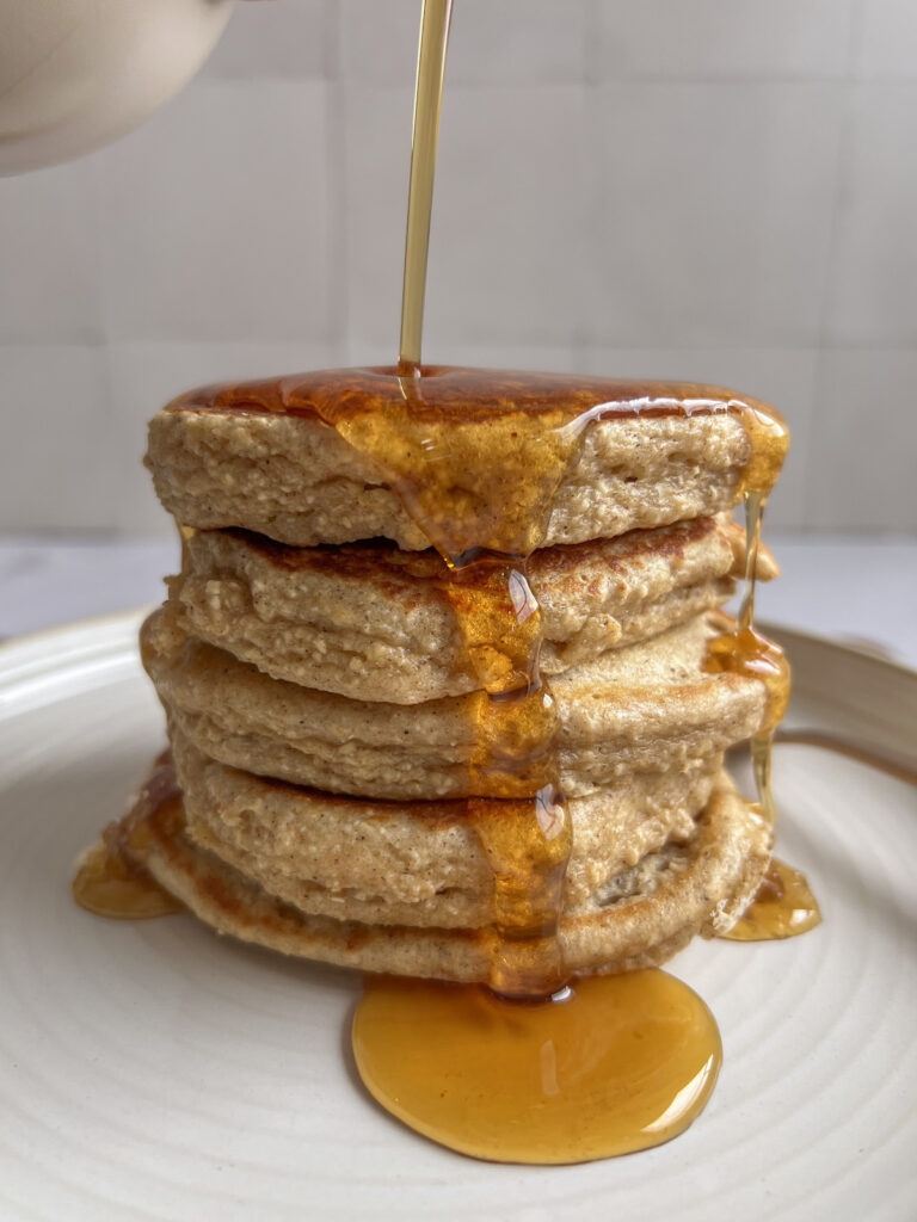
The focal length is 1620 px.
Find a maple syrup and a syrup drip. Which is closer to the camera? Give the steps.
Maple syrup: pixel (541, 1066), depth ≈ 23.2 cm
Syrup drip: pixel (769, 667), depth ≈ 27.0 cm
Compare the depths: 23.2 < 27.0
Closer: maple syrup
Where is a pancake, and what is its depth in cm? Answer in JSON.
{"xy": [465, 954], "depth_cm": 24.5}
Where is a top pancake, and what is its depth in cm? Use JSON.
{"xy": [455, 454], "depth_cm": 22.5}
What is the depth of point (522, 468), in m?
0.227
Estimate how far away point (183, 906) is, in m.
0.269
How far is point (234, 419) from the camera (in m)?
0.231
